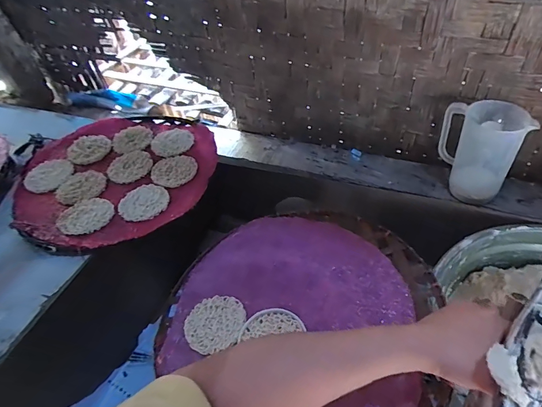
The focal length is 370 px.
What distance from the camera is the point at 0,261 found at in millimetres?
607

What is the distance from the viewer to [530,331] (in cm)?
27.2

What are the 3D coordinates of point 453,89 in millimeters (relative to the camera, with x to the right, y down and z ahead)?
(360, -225, 694)

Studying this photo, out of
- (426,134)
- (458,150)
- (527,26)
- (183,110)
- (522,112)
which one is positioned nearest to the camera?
(527,26)

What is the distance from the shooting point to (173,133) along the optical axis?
76.8cm

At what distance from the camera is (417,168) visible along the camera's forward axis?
2.794 ft

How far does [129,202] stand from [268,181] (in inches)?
11.51

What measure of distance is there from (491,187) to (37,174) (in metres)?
0.874

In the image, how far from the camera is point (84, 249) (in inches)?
22.62

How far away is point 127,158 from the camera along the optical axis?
71.7cm

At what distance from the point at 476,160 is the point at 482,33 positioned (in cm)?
23.7

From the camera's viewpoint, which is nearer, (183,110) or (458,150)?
(458,150)

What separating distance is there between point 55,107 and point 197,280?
97.6 centimetres

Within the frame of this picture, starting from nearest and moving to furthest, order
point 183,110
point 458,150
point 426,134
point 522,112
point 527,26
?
point 527,26 < point 522,112 < point 458,150 < point 426,134 < point 183,110

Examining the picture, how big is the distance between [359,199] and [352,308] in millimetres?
267

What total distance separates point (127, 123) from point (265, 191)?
1.125ft

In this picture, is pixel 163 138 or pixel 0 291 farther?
pixel 163 138

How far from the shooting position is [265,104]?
93.4 centimetres

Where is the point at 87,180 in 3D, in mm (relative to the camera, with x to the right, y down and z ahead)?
(-327, -42, 692)

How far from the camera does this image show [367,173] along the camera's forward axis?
2.819ft

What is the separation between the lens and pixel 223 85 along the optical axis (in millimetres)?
955

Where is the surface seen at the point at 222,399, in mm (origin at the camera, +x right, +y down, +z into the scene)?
(-39, 159, 304)

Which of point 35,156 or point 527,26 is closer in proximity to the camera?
point 527,26
